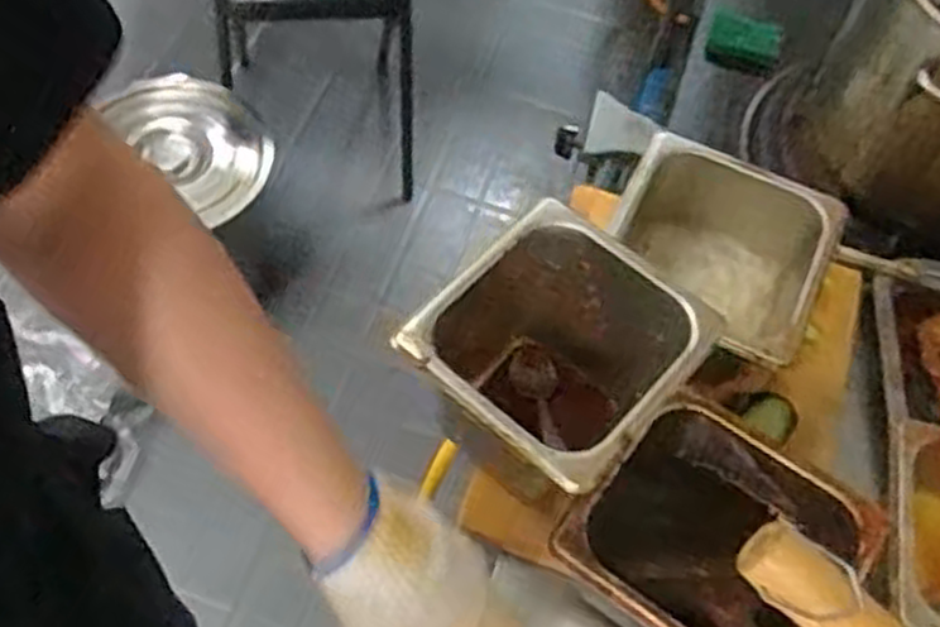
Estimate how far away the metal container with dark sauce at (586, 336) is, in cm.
70.4
